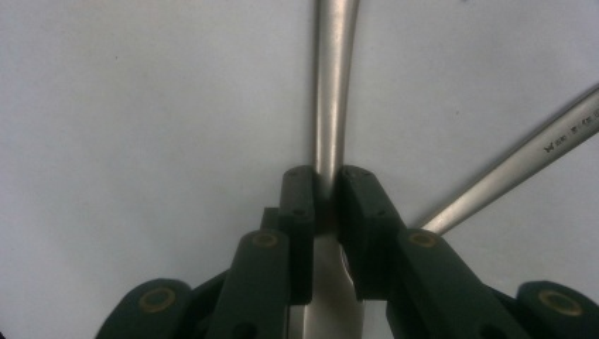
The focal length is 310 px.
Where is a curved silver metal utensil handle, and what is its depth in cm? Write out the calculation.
Pixel: (572, 127)
Endpoints: (508, 156), (526, 178)
Apparent size = sqrt((526 - 508)^2 + (178 - 156)^2) = 28 px
True size ≈ 1.0 cm
Depth = focal length * true size / apparent size = 310 * 1.0 / 28 = 11.1 cm
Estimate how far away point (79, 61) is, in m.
0.104
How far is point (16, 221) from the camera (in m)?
0.109
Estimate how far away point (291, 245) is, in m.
0.069
